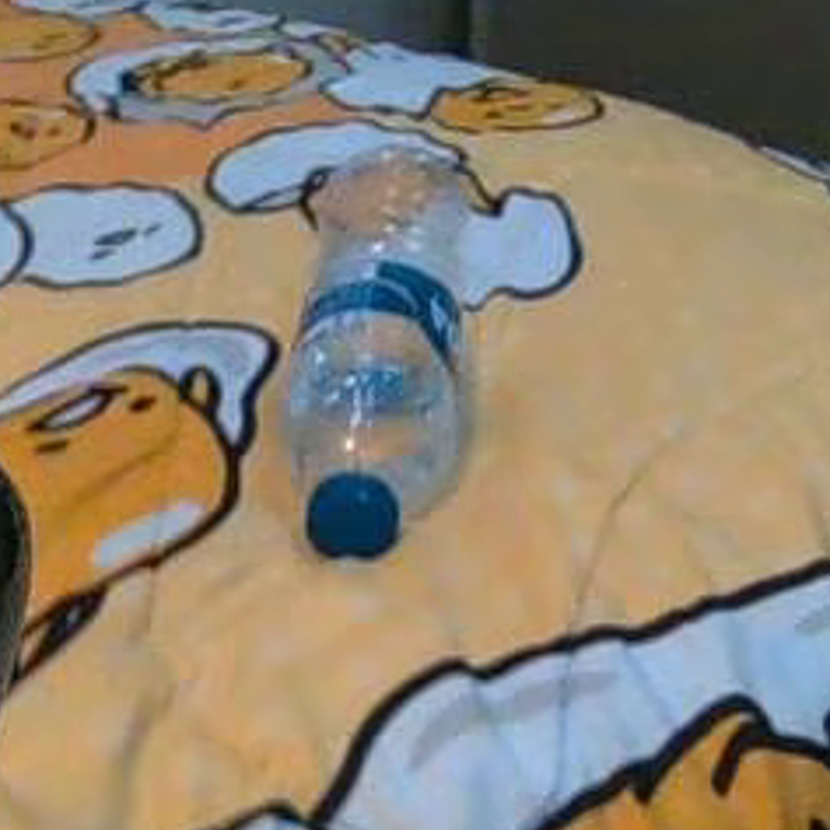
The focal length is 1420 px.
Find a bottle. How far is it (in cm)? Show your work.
Position in the image: (383, 369)
Edge pixels: (295, 353), (464, 353)
Size in pixels = 464 − 295 = 169 px
True size ≈ 5.8 cm
Distance = focal length × true size ÷ size in pixels = 1420 × 5.8 ÷ 169 = 48.7 cm
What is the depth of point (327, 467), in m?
0.45
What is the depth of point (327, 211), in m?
0.67
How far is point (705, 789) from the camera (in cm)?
37.3
